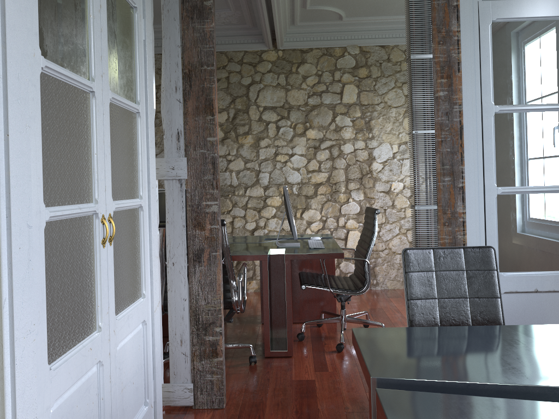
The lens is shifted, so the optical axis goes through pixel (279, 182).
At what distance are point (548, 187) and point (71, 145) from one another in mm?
2308

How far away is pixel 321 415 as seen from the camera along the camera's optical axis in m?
2.56

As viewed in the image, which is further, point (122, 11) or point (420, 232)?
point (420, 232)

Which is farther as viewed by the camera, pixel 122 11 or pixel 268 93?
pixel 268 93

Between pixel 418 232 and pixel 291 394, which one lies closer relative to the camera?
pixel 418 232

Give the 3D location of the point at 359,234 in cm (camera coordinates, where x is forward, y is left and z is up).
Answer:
(551, -91, -60)

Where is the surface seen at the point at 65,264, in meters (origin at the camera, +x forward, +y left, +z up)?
(1.49, 0.66, -0.25)

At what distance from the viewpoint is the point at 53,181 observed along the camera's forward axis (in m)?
1.43

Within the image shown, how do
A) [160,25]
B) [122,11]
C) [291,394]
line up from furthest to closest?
[160,25], [291,394], [122,11]

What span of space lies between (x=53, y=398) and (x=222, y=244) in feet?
5.56

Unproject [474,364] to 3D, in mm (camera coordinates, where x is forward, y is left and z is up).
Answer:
(1492, -601, -561)

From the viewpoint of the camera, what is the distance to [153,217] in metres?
2.34

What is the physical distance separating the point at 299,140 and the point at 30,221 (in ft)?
14.4

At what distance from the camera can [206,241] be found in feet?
8.77

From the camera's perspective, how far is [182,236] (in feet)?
8.81

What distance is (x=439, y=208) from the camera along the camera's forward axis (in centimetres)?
254

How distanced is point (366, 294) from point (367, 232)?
1663mm

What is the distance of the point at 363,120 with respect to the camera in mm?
5514

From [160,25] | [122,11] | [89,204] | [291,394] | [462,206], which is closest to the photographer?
[89,204]

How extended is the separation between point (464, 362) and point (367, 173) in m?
4.08

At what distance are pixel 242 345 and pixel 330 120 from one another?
3.00 meters

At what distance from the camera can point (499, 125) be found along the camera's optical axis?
2554mm

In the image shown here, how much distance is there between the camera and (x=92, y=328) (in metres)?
1.67
